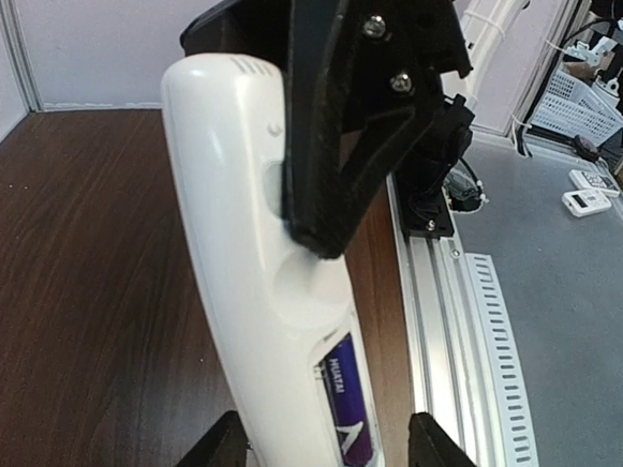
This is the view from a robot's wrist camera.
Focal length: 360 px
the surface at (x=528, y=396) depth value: 29.9 cm
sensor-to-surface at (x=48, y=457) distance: 21.8 cm
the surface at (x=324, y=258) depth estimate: 7.6 cm
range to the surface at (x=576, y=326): 35.9 cm
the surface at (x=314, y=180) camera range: 7.0 cm
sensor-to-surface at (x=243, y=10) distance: 9.8 cm
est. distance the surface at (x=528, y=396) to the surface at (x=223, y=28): 39.5 cm
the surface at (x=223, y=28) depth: 9.8 cm
